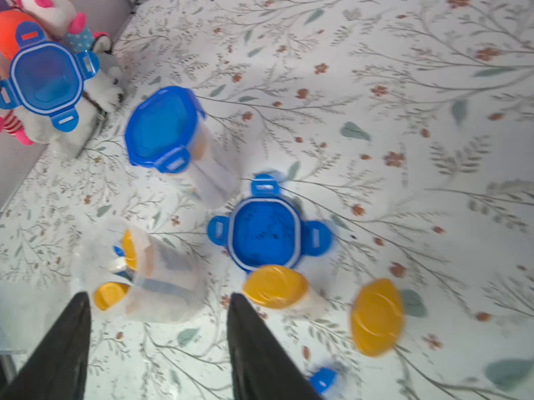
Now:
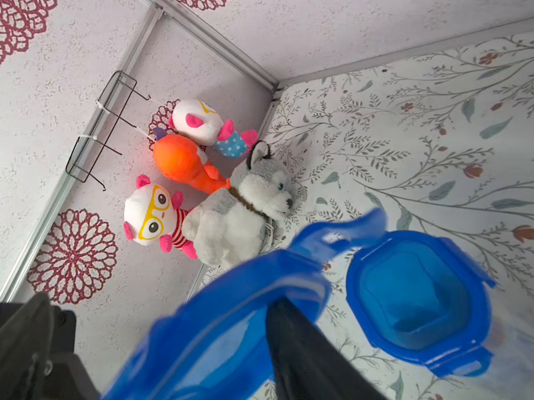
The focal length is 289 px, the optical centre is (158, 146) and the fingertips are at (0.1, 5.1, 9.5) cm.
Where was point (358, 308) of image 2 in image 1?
[129, 143]
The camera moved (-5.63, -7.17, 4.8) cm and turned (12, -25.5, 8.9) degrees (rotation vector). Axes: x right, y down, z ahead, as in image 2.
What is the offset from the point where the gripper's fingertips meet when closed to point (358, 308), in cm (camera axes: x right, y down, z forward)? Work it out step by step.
Same point in image 1: (129, 143)
Lens distortion: small, but non-square pixels can throw off triangulation
Depth ≈ 23.3 cm
Right of the camera ≈ 16.1 cm
Down from the camera ≈ 12.2 cm
From the fingertips = (right, down, depth) - fingertips = (16.1, 12.2, 23.3) - (0.1, 5.1, 9.5) = (16.0, 7.1, 13.8) cm
Would closing now pinch that exact spot? no
